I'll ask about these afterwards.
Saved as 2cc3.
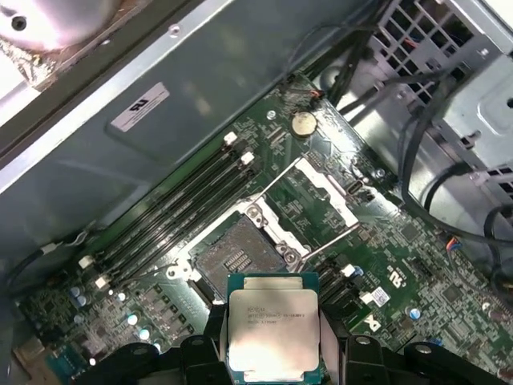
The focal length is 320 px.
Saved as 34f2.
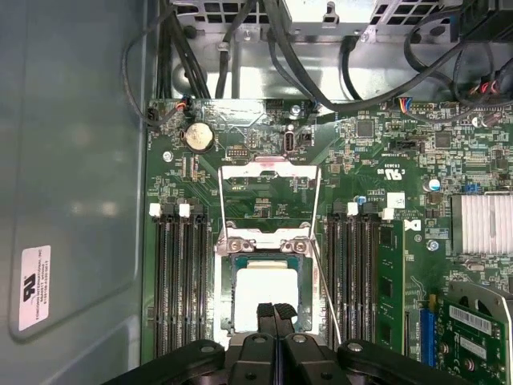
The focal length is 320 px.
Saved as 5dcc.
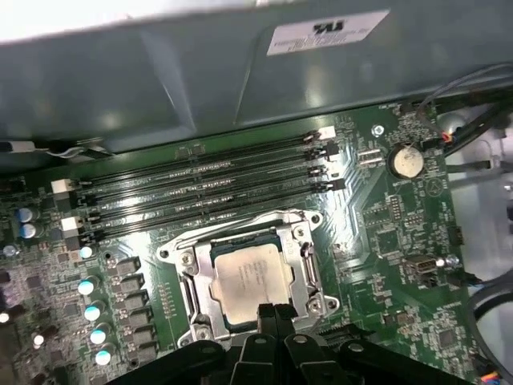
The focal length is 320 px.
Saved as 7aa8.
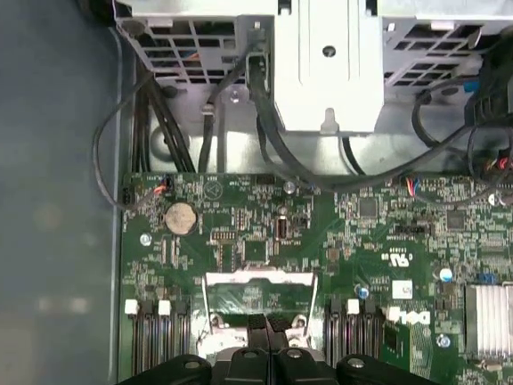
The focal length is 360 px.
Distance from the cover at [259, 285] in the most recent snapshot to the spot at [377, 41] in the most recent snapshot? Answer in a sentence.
Going straight from the spot at [377, 41] in the most recent snapshot to the cover at [259, 285] in the most recent snapshot covers 6.1 in.
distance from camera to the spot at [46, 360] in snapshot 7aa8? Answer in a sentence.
From the lens, the spot at [46, 360] in snapshot 7aa8 is about 5.8 in away.
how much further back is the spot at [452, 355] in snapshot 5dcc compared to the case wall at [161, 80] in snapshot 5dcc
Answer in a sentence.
The range offset of the spot at [452, 355] in snapshot 5dcc beyond the case wall at [161, 80] in snapshot 5dcc is 4.7 in.
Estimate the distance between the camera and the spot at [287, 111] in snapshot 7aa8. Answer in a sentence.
Relative to the camera, the spot at [287, 111] in snapshot 7aa8 sits at a depth of 6.1 in.
